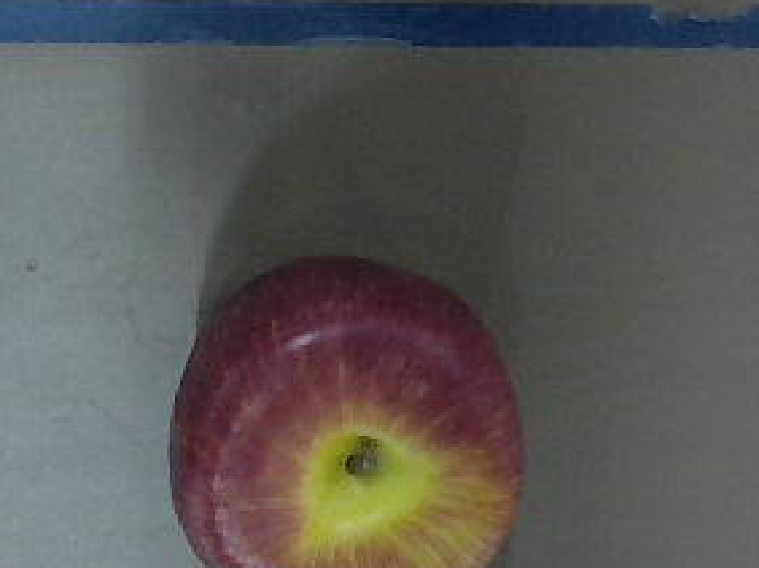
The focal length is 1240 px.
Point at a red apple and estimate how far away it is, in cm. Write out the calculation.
Location: (343, 450)
Edge pixels: (170, 440), (520, 440)
Span in the image = 520 - 170 = 350 px
Physical span ≈ 7.2 cm
Distance from the camera = focal length · physical span / span in the image = 1240 · 7.2 / 350 = 25.5 cm
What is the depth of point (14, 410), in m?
0.302
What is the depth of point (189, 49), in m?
0.278
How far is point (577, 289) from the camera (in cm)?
30.5
